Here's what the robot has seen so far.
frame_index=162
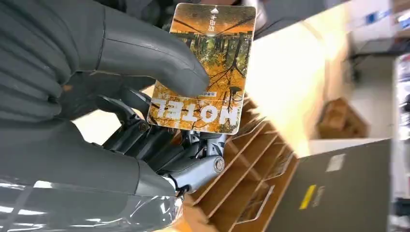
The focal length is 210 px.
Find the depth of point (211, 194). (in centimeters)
27.4 centimetres

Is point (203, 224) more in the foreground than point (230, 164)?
yep

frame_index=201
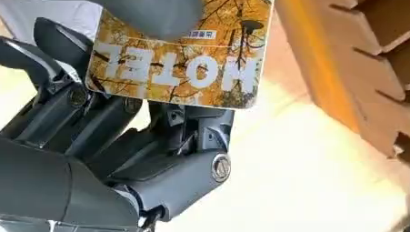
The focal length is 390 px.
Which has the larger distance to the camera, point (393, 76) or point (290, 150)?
point (290, 150)

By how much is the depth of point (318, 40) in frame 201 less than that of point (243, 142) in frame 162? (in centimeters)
8.9 centimetres

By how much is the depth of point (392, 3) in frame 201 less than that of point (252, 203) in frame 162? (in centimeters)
5.7 centimetres

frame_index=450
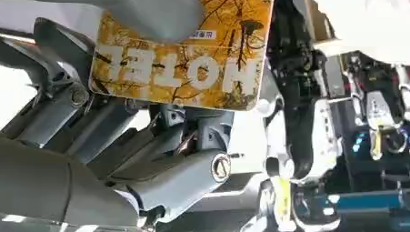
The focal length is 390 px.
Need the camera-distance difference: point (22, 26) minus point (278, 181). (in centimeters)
139.2 centimetres

